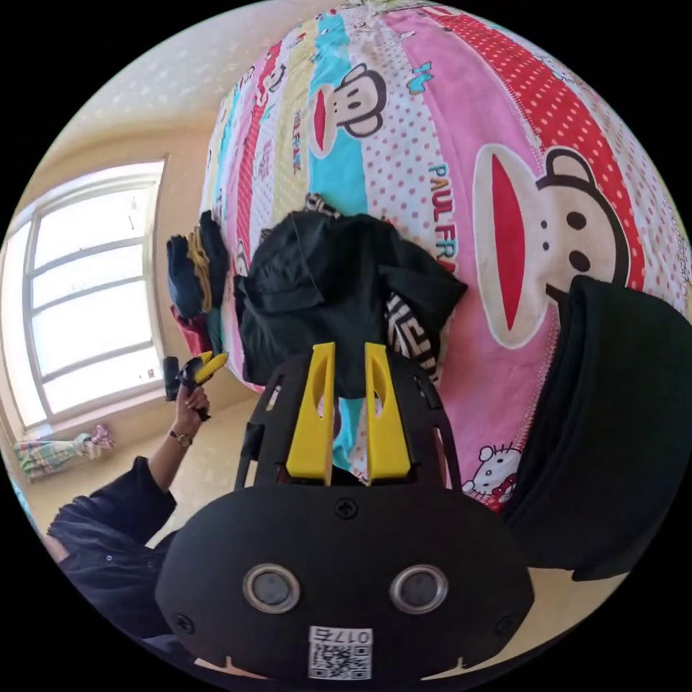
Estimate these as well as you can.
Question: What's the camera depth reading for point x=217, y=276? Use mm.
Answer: 531 mm

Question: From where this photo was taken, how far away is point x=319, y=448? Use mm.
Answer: 65 mm

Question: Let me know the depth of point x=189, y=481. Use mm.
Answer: 773 mm

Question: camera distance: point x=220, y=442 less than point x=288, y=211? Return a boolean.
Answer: false

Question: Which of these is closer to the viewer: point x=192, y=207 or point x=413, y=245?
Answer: point x=413, y=245

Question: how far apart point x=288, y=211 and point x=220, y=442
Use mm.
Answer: 1372 mm

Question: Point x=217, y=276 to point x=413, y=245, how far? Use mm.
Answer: 611 mm

